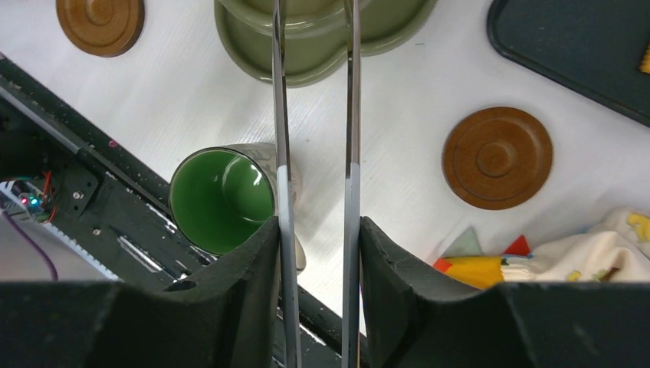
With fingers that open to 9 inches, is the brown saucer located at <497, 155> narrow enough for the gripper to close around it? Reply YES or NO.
YES
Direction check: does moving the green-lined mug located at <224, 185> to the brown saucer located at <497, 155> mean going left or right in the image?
right
